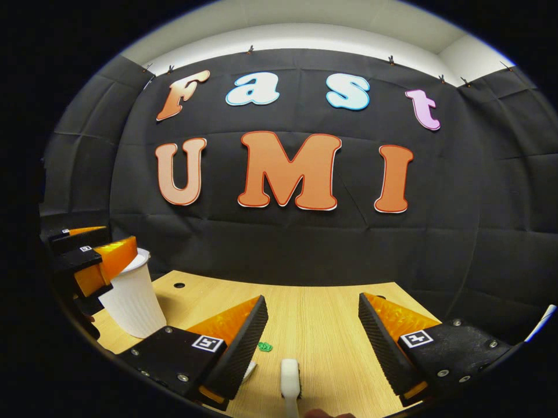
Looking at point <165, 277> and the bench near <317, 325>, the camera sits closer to the bench near <317, 325>.
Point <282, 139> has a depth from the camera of 63.7 centimetres.
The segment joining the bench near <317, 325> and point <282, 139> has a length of 70.6 centimetres.
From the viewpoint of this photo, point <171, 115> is 66.8 centimetres away.
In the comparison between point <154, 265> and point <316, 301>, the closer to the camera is point <316, 301>.
